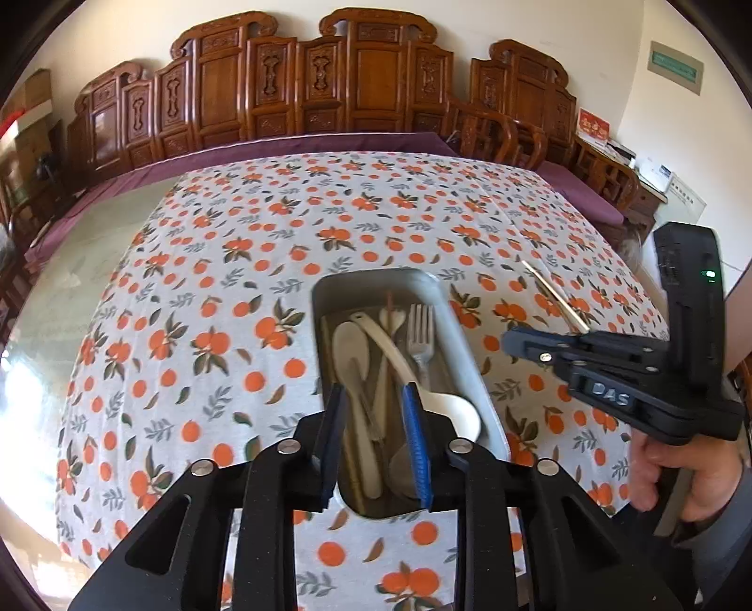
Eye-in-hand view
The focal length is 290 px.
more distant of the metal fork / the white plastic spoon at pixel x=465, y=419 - The metal fork.
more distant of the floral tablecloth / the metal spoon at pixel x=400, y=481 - The floral tablecloth.
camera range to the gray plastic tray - 10 inches.
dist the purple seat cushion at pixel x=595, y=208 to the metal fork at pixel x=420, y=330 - 45 inches.
